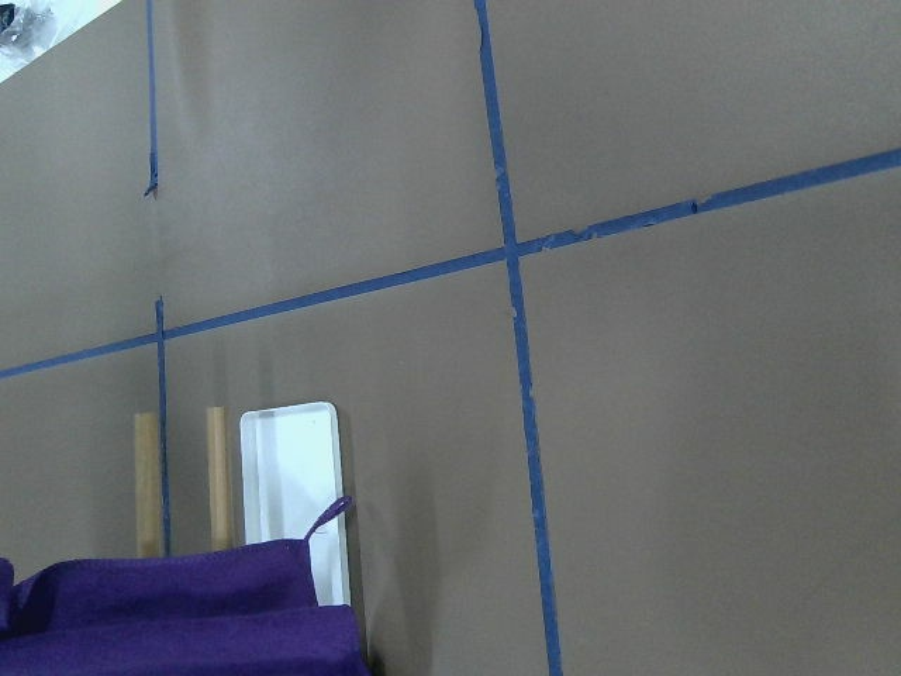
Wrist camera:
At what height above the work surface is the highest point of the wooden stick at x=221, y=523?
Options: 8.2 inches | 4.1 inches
4.1 inches
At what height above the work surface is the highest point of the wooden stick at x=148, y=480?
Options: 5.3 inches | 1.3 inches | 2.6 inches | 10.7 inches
5.3 inches
